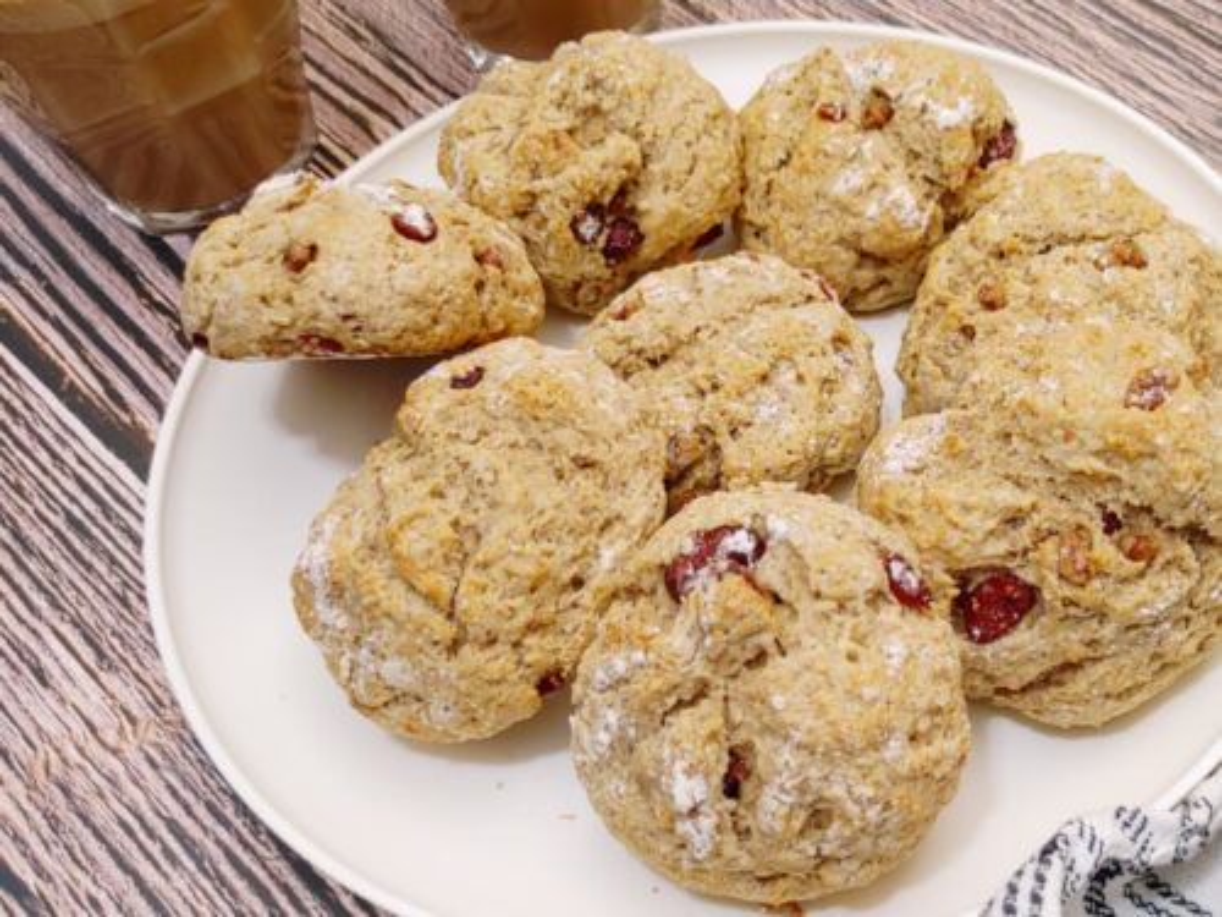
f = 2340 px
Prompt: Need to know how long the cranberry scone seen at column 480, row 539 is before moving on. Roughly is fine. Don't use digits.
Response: Eight centimetres

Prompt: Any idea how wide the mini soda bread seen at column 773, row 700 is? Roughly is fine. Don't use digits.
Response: Seven centimetres

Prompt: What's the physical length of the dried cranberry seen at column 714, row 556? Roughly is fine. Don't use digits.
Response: Two centimetres

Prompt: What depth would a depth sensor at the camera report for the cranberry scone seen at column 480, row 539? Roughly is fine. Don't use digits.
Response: Forty-three centimetres

